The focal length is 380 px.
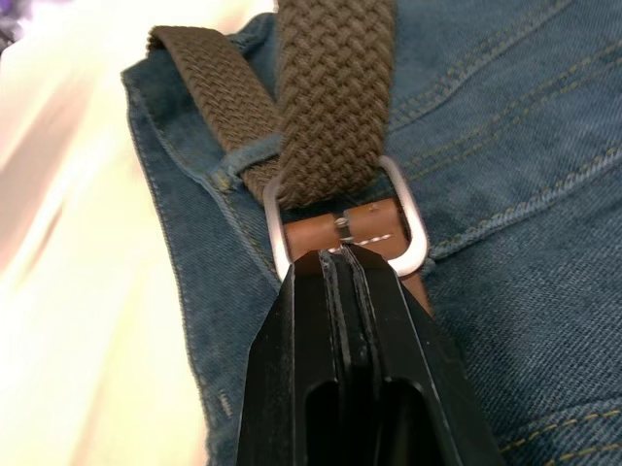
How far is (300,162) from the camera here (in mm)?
101

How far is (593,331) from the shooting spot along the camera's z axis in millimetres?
93

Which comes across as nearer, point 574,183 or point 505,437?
point 505,437

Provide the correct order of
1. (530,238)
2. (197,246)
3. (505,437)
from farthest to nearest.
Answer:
(197,246) > (530,238) > (505,437)

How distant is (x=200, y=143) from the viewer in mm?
195

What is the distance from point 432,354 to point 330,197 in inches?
2.44

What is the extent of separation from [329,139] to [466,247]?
5.5 cm

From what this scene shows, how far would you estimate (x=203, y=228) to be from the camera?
156 millimetres

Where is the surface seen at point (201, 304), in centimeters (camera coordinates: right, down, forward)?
(-3.8, 2.7, 13.3)

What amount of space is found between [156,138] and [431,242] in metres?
0.154

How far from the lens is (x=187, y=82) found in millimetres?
182

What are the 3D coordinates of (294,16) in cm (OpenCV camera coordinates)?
(-0.3, -4.5, 8.1)

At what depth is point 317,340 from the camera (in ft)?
0.197

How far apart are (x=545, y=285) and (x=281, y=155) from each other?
8.0cm

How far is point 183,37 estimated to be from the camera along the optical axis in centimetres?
19.6

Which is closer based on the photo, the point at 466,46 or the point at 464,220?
the point at 464,220

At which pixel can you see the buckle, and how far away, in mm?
[414,233], 102 mm

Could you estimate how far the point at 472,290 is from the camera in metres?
0.107
